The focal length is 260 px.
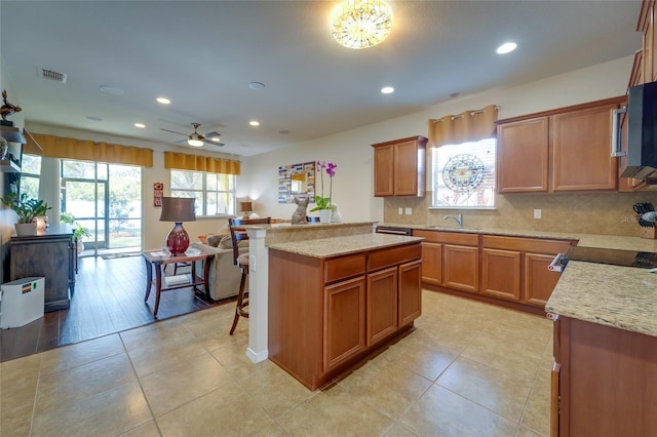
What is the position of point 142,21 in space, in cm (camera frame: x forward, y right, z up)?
(232, -164, 174)

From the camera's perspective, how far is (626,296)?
91 cm

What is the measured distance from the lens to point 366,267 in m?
2.02

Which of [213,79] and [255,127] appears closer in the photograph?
[213,79]

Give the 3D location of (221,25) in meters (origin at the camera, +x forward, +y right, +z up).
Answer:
(2.38, -0.97, 1.75)

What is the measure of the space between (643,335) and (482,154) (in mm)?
3614

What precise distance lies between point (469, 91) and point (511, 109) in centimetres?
59

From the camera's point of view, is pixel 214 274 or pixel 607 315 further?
pixel 214 274

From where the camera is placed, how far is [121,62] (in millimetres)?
2977

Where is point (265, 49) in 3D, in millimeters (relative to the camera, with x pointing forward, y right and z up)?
(2744, -657, 1758)

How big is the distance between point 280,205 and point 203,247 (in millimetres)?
3832

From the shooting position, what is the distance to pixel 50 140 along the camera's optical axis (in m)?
5.34

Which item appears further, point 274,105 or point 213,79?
point 274,105

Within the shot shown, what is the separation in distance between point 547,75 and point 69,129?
852 cm

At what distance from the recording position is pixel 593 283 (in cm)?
108

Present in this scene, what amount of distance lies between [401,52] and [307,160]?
156 inches

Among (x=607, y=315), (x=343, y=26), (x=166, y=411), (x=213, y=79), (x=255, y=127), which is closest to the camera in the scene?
(x=607, y=315)

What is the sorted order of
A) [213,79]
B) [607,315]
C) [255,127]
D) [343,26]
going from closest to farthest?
[607,315] < [343,26] < [213,79] < [255,127]

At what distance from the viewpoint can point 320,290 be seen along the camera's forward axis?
1.70 m

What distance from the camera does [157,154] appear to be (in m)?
6.76

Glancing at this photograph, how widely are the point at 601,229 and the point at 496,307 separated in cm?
144

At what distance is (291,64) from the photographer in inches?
119

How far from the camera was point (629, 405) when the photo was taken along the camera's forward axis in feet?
2.47
